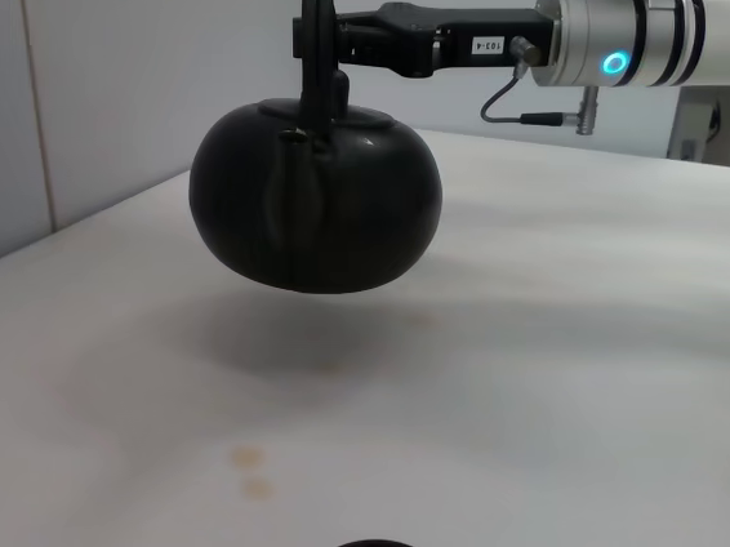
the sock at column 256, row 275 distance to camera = Sock not found.
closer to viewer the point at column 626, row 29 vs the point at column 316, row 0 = The point at column 316, row 0.
